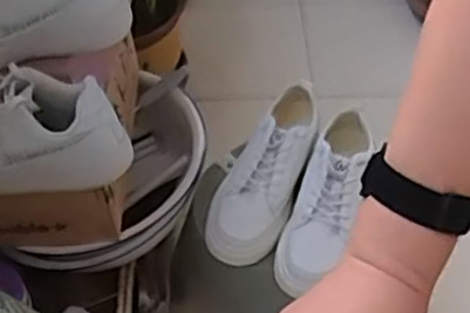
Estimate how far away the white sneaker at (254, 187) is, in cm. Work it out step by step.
Edge pixels: (309, 86), (220, 262)
Physical span across the view ≈ 27.9 cm
Span in the image = √((309 - 220)² + (262 - 86)²) = 197 px
Focal length ≈ 710 px
Depth = focal length × physical span / span in the image = 710 × 27.9 / 197 = 100.6 cm
